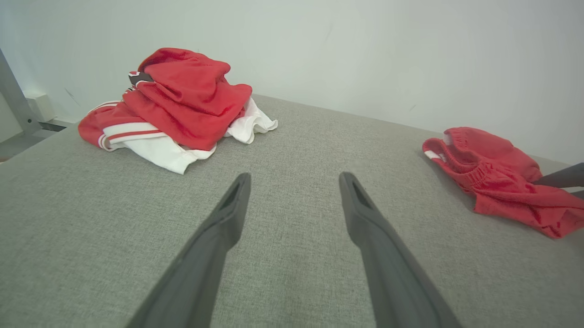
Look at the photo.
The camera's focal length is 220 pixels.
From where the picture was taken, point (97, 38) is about 58 cm away.
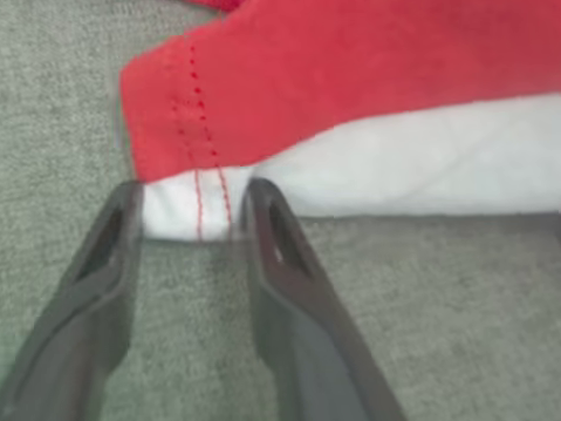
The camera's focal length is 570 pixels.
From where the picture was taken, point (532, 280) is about 12 cm away.
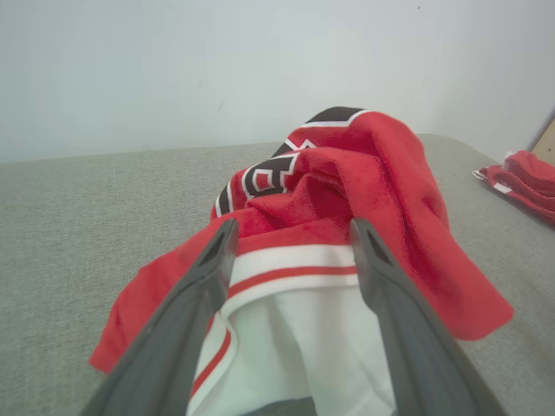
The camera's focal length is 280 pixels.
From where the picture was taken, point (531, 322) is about 20 cm away.
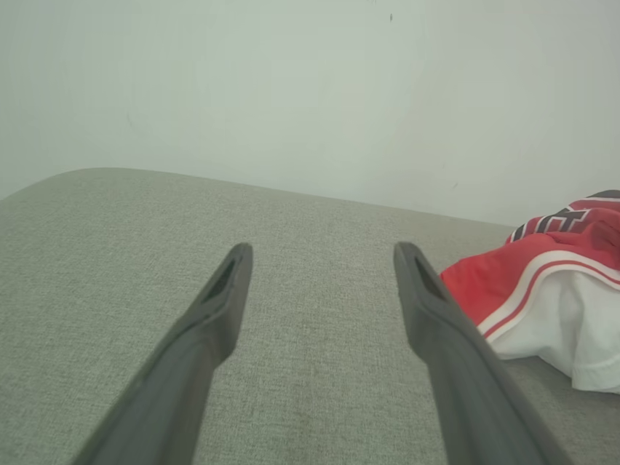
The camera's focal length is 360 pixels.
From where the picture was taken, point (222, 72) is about 58 cm away.
